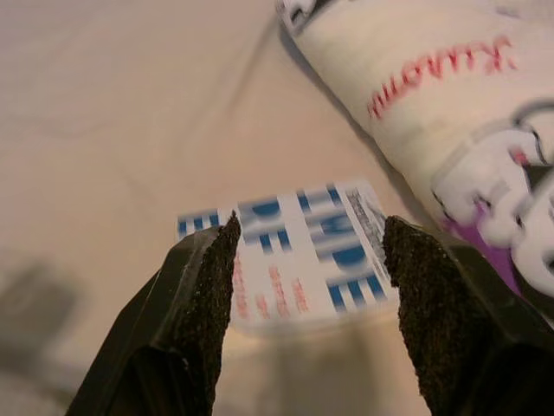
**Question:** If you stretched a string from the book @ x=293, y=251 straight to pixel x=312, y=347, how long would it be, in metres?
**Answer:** 0.086

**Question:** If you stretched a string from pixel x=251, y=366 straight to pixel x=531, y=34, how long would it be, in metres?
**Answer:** 0.378

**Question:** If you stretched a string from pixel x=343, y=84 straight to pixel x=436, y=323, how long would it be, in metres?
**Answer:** 0.349

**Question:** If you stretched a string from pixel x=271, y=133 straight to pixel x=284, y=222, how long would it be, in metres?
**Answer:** 0.124

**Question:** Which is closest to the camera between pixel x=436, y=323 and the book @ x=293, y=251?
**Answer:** pixel x=436, y=323

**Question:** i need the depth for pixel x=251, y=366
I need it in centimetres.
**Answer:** 28.7

